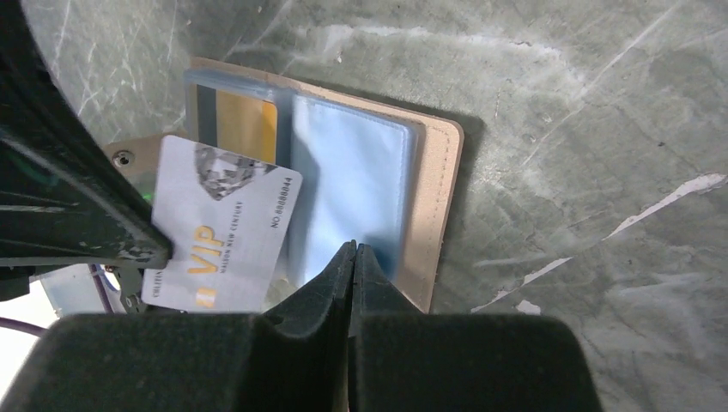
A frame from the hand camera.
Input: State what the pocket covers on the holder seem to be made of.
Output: They seem to be made of clear, flexible plastic.
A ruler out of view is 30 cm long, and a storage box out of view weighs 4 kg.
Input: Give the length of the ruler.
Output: 30 cm
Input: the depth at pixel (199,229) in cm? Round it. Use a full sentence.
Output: Relative to the camera, pixel (199,229) sits at a depth of 16 cm.
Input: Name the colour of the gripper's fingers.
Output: Black
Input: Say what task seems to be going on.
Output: Putting a card into a card holder
